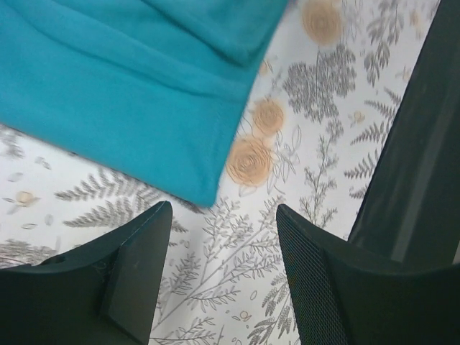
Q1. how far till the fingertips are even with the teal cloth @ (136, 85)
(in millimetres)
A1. 97

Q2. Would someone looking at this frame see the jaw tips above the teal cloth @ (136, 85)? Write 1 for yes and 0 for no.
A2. 0

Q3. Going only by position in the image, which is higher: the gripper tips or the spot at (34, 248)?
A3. the gripper tips

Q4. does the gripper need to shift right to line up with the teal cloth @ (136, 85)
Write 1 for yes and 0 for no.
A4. 0

